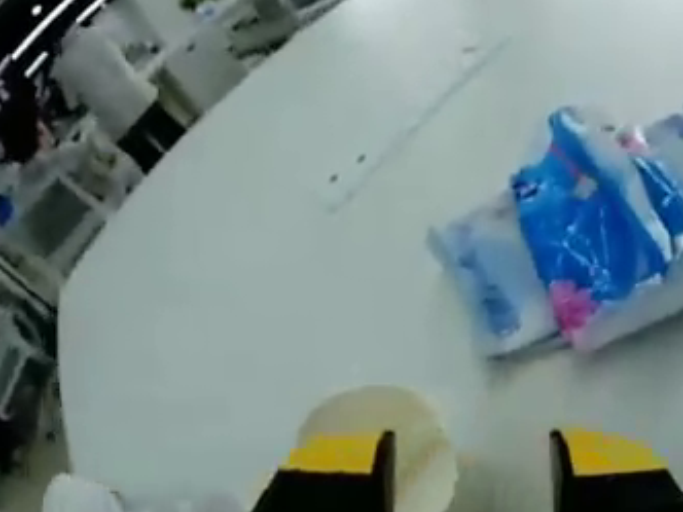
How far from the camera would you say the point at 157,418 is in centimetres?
36.0

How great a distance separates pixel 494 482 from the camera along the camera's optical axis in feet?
0.606

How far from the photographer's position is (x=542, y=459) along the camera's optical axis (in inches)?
7.08

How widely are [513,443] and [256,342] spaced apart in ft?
0.767

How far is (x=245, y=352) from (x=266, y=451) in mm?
105

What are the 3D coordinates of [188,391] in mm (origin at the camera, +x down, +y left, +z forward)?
(118, 144, 364)

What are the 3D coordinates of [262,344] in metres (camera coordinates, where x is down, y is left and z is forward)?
(0.072, 0.069, 0.358)

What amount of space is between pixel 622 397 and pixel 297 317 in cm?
25.4

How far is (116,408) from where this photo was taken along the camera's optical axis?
1.342 ft

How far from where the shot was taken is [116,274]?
72.0 centimetres

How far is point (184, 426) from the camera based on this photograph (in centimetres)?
33.3

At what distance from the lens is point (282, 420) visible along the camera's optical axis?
285 millimetres

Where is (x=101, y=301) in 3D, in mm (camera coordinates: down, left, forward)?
(74, 420, 664)

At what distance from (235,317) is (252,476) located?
173 millimetres

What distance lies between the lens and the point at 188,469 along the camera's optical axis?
0.967 ft

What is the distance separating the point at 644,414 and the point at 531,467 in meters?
0.063

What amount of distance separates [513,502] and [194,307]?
38.7 cm

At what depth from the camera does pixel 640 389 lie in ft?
0.570
